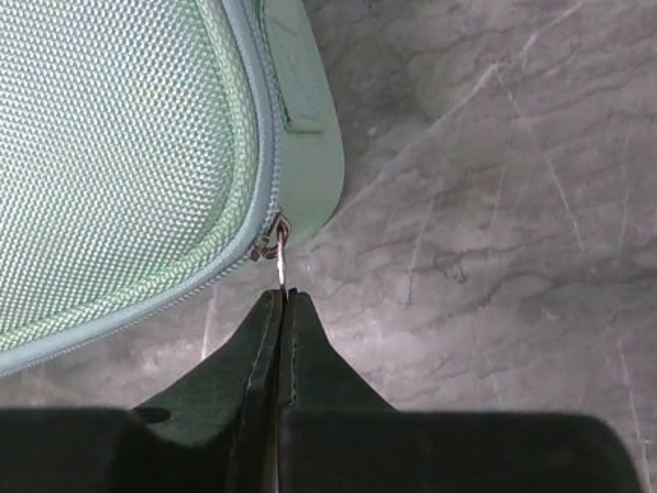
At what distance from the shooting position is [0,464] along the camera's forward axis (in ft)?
0.104

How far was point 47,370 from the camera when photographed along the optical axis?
0.883 ft

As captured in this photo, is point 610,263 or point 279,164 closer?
point 279,164

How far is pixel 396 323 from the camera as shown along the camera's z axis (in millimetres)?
223

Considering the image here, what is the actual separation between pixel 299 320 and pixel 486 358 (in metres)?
0.118

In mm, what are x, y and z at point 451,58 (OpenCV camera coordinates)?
(42, -64, 202)

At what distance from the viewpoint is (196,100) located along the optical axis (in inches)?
4.82

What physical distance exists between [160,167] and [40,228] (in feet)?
0.115

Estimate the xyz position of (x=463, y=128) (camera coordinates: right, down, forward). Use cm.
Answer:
(4.6, -4.1, 20.5)

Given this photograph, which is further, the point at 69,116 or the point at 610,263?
the point at 610,263

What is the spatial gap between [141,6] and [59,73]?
0.081 feet

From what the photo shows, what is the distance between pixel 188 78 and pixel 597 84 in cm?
13.6

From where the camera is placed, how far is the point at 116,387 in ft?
0.852

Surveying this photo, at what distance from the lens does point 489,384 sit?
218 mm

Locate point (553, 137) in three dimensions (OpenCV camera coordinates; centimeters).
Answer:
(7.4, -3.6, 19.8)

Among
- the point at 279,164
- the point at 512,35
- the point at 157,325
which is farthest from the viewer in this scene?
the point at 157,325

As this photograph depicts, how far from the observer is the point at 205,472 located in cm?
4.7

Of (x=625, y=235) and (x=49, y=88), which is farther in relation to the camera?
(x=625, y=235)

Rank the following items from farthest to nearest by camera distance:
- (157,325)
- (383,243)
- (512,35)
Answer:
(157,325)
(383,243)
(512,35)

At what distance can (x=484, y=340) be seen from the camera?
21.5cm

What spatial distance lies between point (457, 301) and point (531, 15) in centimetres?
9.9

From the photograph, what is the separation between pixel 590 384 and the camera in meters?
0.209

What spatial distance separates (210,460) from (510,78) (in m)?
0.183
